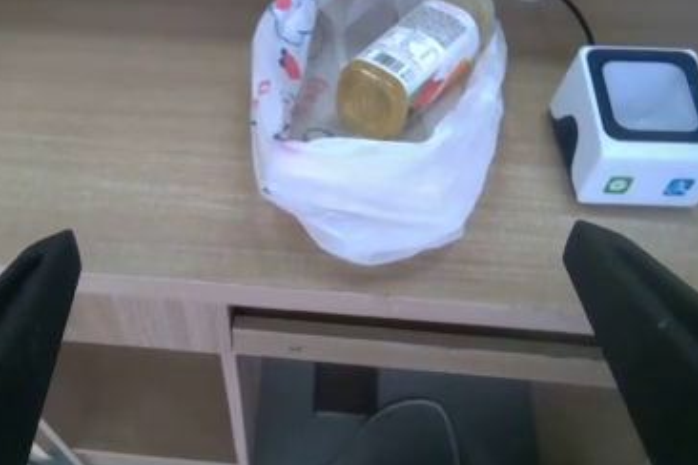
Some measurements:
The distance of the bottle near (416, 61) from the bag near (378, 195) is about 6.0 inches.
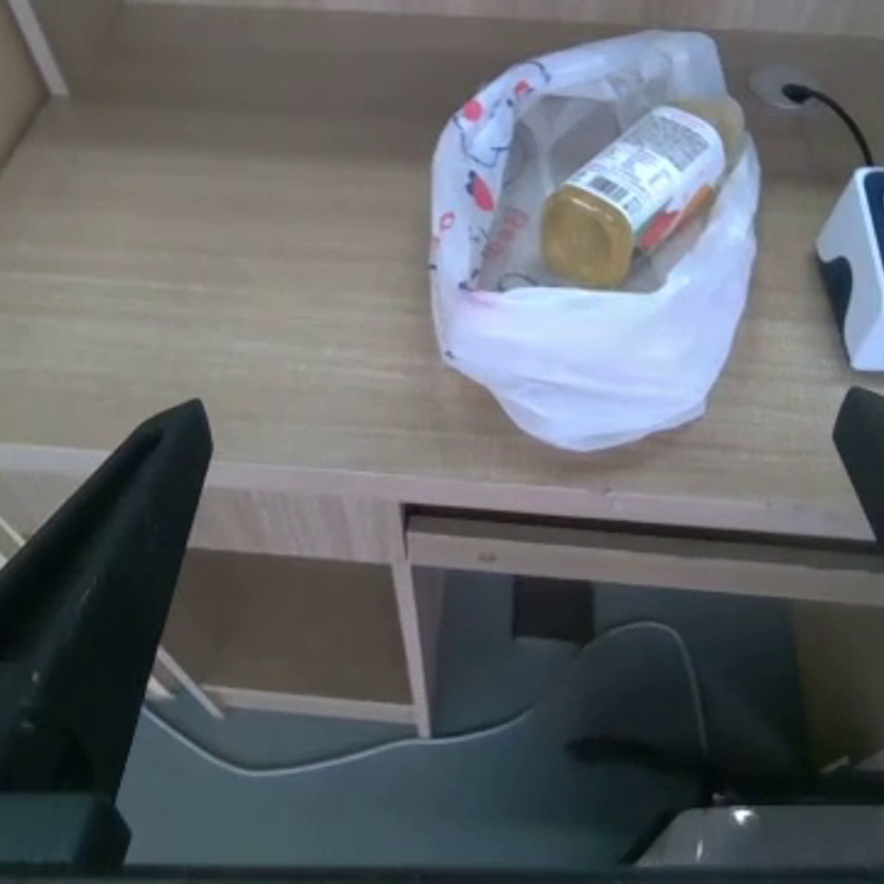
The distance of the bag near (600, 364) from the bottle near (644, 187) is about 6.0 inches.
